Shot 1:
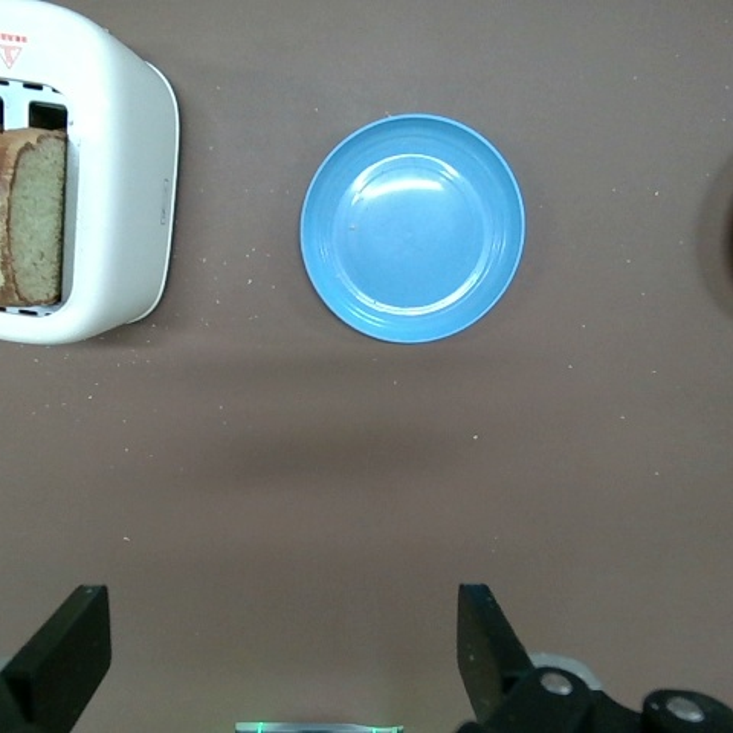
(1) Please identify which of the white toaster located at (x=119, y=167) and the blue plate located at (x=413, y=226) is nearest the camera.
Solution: That would be the white toaster.
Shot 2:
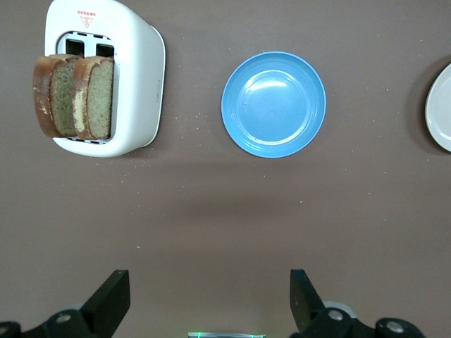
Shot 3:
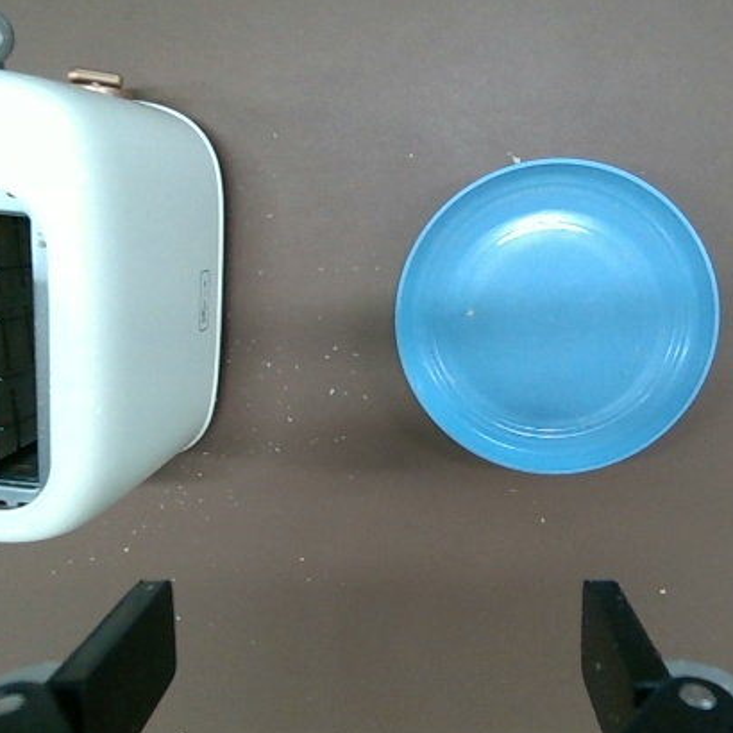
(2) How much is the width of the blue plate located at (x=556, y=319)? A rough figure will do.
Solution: Looks like 0.20 m.
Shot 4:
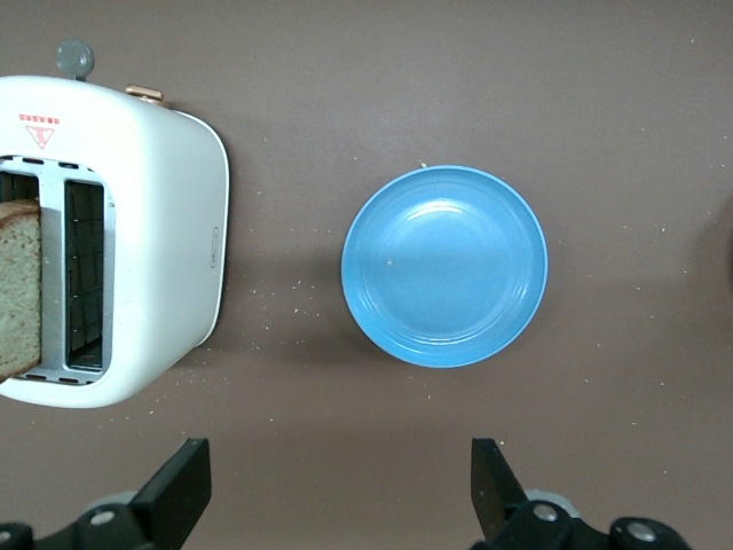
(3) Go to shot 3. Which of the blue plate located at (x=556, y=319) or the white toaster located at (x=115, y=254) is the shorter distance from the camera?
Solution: It looks like the white toaster is nearer.
